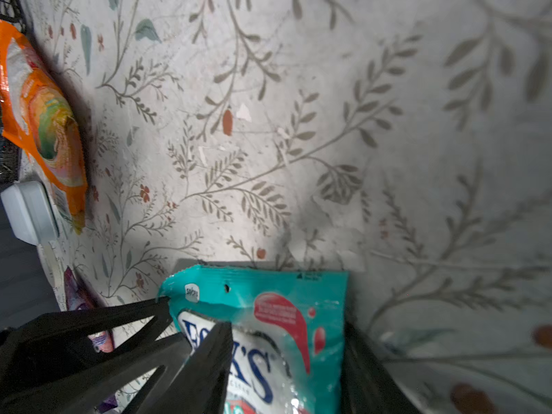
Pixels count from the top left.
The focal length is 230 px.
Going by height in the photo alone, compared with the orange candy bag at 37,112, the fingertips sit lower.
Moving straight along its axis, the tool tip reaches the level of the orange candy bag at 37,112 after 14.2 centimeters.
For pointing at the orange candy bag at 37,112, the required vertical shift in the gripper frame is up.
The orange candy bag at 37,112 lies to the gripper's left.
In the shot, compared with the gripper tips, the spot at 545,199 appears higher.
